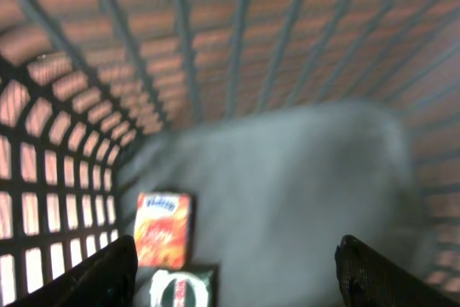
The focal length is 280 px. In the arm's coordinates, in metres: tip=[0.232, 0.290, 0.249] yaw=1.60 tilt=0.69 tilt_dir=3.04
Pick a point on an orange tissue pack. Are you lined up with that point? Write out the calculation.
Orange tissue pack: at (163, 213)
Going straight down, the gripper lands at: (212, 227)
Gap right in the picture ≈ -0.053 m
Gap up in the picture ≈ 0.015 m
Picture right, in the arm's axes = (cos(yaw), sin(yaw)) = (cos(1.60), sin(1.60)) = (-0.029, 1.000)
Picture up, in the arm's axes = (-sin(yaw), cos(yaw)) = (-1.000, -0.029)
Move = gap right × picture right + gap up × picture up = -0.053 × (-0.029, 1.000) + 0.015 × (-1.000, -0.029) = (-0.013, -0.053) m
New position = tip + move = (0.232, 0.290) + (-0.013, -0.053) = (0.219, 0.237) m
Length of the move = √((-0.013)² + (-0.053)²) = 0.055 m
Lined up (within 0.02 m)? 0.055 ≥ 0.02, so no
